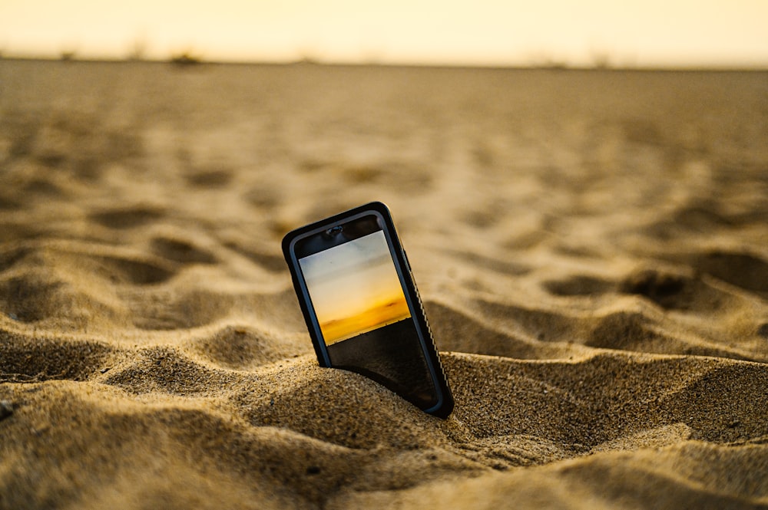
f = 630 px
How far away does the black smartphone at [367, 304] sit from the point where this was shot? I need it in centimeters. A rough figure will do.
around 43cm

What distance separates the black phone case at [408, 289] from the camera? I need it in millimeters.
around 426mm

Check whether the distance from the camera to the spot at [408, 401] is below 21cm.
no

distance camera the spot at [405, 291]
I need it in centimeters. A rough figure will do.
around 43cm

